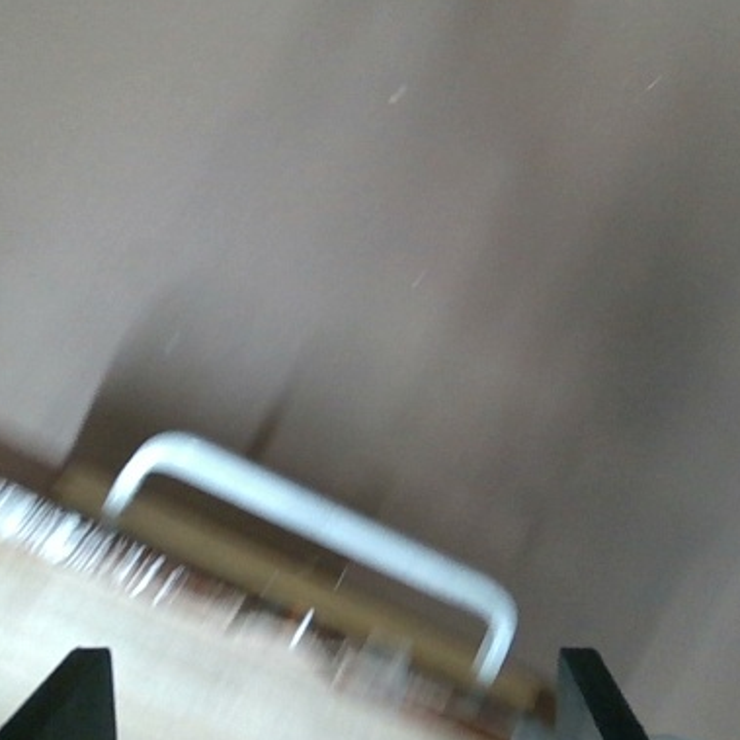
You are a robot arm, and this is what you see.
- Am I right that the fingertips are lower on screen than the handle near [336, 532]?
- Yes.
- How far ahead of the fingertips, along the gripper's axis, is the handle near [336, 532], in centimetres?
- The forward offset of the handle near [336, 532] from the gripper's fingertips along the gripper's axis is 15.4 centimetres.
